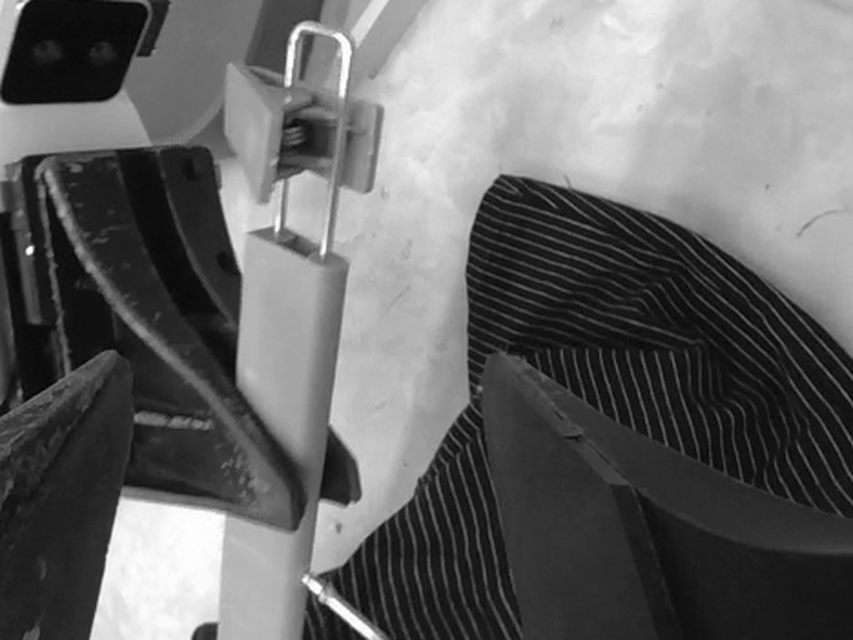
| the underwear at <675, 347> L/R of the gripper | right |
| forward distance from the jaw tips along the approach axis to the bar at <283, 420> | 1.7 centimeters |
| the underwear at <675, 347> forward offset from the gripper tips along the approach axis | 8.4 centimeters |
